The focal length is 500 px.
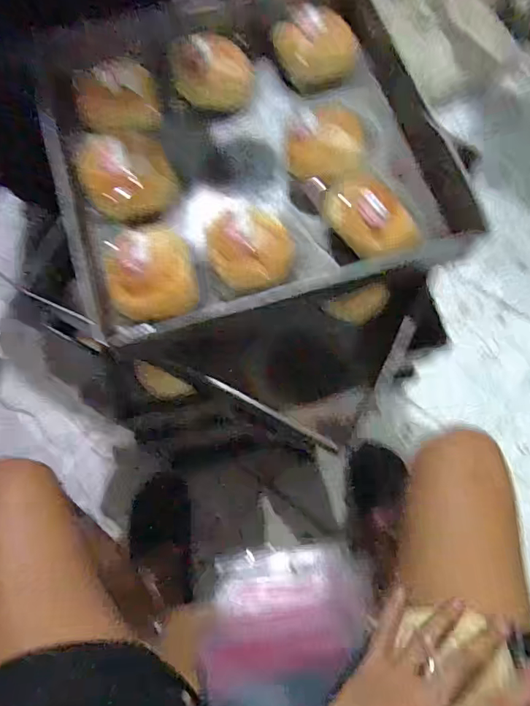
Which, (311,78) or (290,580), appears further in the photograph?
(311,78)

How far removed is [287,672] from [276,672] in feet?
0.037

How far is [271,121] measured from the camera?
2.097 feet

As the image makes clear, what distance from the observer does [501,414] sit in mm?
1027

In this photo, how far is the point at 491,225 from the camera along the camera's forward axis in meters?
1.208

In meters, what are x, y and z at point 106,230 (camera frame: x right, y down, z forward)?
(-0.178, -0.138, 0.562)

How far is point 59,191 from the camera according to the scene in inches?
21.01

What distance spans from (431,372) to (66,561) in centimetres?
80.7

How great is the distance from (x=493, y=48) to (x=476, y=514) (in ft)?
4.610

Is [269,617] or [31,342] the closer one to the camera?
[269,617]

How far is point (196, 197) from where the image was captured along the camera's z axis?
60.8 centimetres

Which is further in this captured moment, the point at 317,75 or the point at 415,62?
the point at 415,62

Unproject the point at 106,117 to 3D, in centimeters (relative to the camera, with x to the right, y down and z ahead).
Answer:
(-18.6, -27.8, 59.0)

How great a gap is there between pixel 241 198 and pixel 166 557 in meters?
0.693

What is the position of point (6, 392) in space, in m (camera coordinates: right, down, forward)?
(-0.548, 0.083, 1.060)

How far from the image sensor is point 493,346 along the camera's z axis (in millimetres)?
1053

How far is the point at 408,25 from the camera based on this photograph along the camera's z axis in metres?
1.330

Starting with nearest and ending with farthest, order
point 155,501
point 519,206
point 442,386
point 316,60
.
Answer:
point 316,60
point 155,501
point 442,386
point 519,206

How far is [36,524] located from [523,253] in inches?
45.05

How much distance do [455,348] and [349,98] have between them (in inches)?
23.97

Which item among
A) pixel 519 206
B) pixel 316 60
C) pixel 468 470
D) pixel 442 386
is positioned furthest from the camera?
pixel 519 206

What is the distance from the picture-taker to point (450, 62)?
132.5cm

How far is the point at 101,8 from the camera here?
0.606 meters
